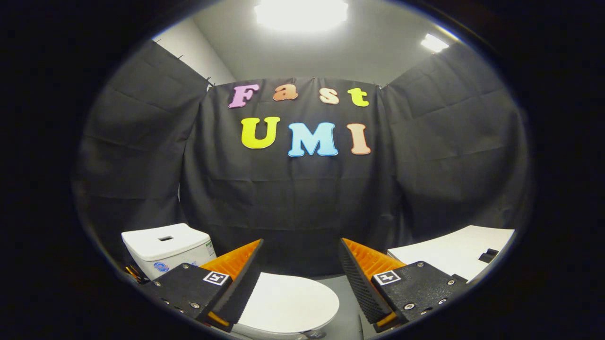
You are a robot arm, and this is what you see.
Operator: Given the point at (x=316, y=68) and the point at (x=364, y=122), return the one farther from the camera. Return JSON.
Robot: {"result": "point at (x=316, y=68)"}
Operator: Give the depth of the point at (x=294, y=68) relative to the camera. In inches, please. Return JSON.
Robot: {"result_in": 69}
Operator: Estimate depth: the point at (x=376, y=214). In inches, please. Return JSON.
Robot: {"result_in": 40}
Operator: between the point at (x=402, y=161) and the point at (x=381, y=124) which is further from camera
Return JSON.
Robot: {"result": "point at (x=381, y=124)"}
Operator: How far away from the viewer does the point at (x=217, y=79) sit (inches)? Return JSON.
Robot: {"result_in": 57}
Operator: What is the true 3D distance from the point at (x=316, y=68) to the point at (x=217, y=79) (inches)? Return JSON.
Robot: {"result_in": 56}
